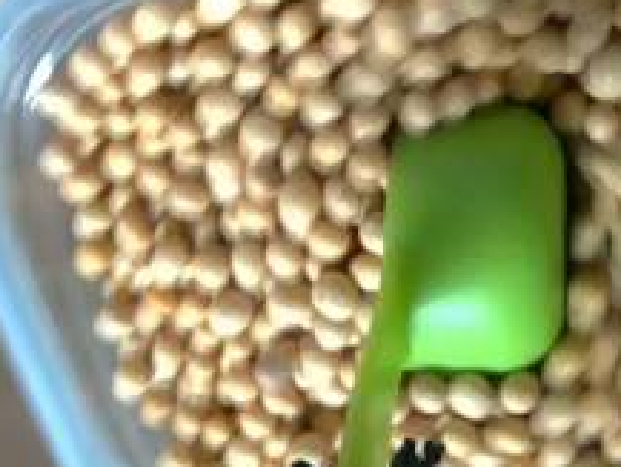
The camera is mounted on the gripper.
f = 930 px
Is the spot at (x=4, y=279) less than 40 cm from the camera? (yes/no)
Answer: yes
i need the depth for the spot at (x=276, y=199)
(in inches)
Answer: around 5.6 in
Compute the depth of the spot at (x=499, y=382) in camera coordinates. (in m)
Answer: around 0.142 m
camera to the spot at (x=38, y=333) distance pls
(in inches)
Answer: around 5.9 in
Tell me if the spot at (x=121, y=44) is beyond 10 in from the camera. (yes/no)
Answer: no
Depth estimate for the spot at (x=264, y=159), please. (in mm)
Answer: around 141 mm
